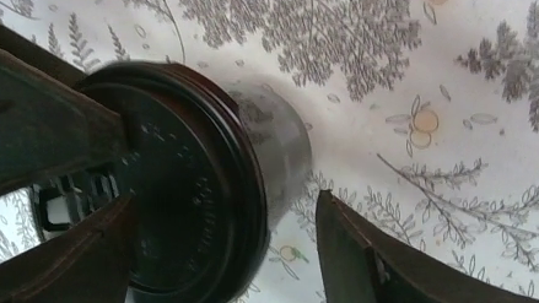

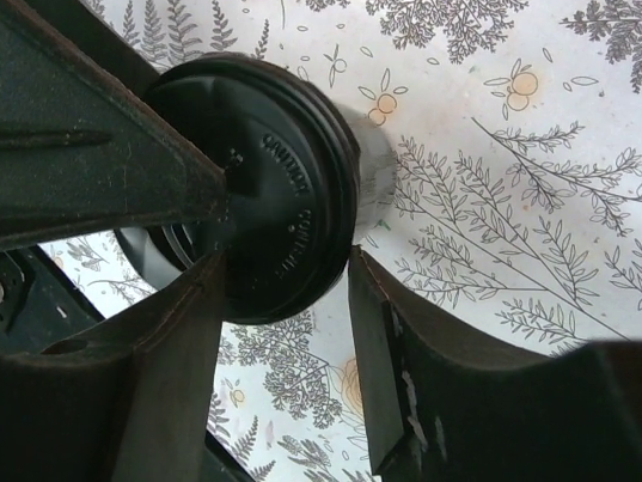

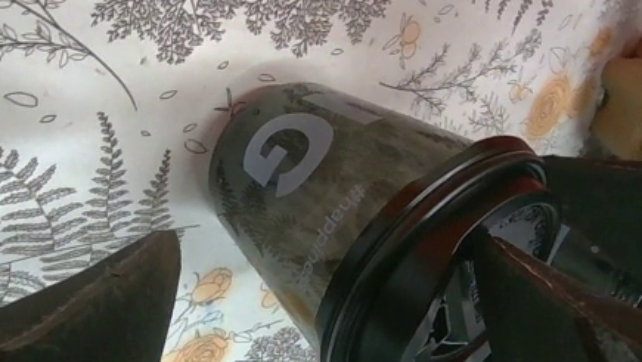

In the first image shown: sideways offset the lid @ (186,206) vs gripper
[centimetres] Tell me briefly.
Just about 1.2 centimetres left.
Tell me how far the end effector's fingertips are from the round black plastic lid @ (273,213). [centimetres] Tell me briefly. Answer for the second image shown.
roughly 1.9 centimetres
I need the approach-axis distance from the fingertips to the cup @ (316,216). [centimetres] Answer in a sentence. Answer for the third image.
I'd say 1.0 centimetres.
